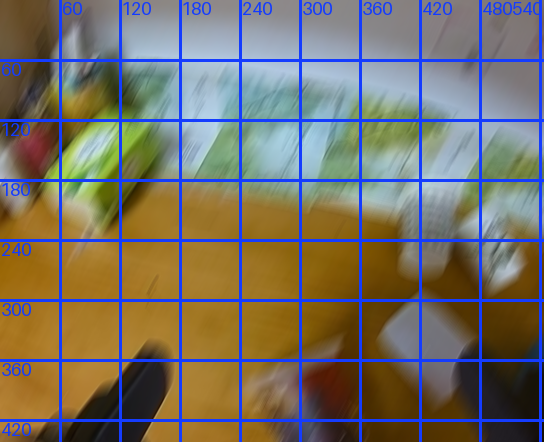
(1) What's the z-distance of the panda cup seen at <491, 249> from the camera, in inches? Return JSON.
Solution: {"answer_in": 12.8}
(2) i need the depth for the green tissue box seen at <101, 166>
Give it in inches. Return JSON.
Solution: {"answer_in": 13.8}
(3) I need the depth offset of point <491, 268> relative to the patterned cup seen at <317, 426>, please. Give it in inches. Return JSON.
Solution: {"answer_in": 4.7}
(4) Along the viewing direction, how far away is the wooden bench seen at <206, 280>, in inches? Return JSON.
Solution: {"answer_in": 13.7}
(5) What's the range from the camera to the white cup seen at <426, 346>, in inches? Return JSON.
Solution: {"answer_in": 10.4}
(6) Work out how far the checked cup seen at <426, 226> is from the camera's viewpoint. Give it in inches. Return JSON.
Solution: {"answer_in": 13.2}
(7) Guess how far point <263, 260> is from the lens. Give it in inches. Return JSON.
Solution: {"answer_in": 14.4}
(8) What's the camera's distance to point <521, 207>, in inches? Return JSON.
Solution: {"answer_in": 17.2}
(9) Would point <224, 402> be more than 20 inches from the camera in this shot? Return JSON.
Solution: {"answer": false}
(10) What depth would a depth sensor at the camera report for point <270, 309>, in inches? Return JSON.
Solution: {"answer_in": 13.1}
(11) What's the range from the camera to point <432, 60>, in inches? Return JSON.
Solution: {"answer_in": 13.3}
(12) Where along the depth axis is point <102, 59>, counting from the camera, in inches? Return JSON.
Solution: {"answer_in": 16.9}
